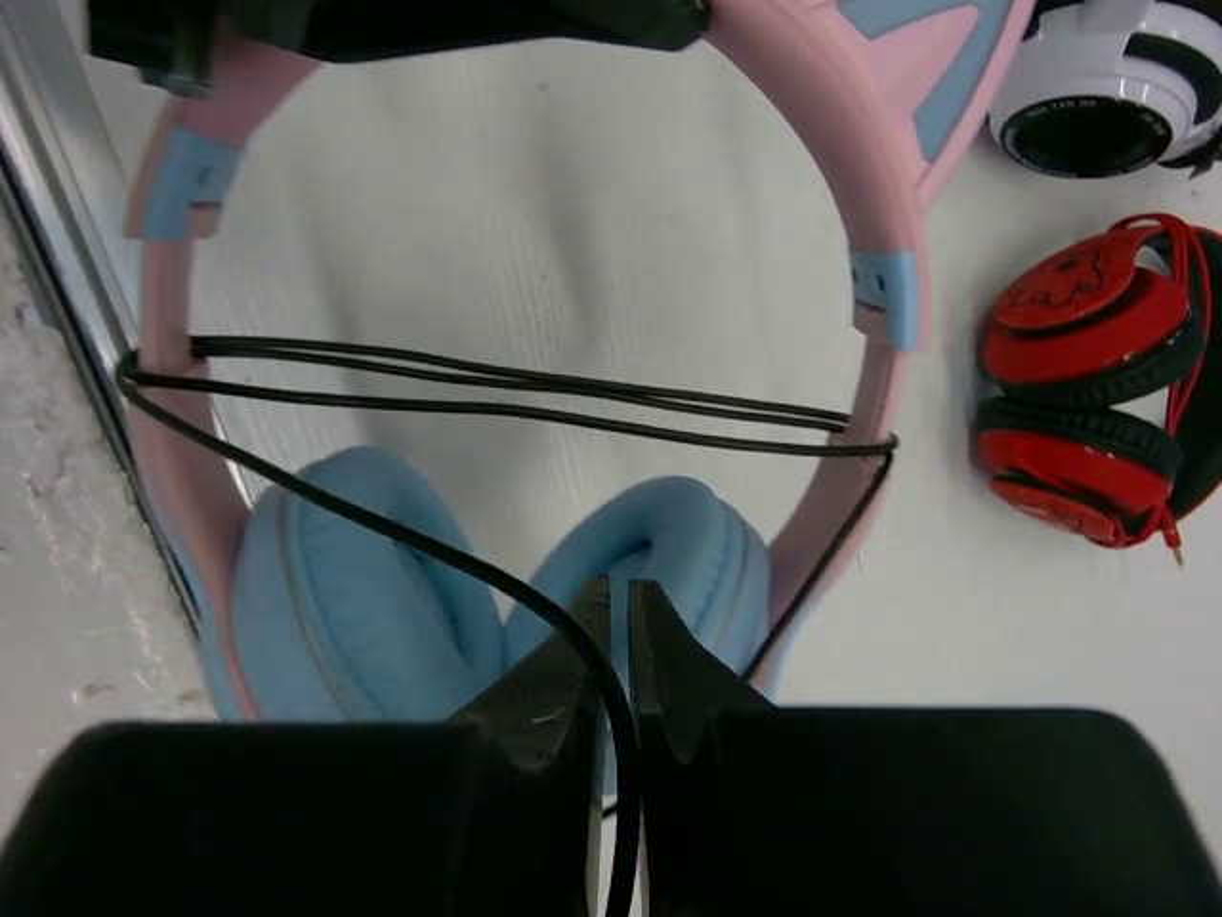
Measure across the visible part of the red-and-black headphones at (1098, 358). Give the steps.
Real size ≈ 14.7 cm
Edges: (1098, 235), (1098, 543)
Apparent size = 543 - 235 = 308 px
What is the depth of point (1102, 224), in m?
0.396
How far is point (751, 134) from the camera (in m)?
0.333
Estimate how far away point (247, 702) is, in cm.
16.2
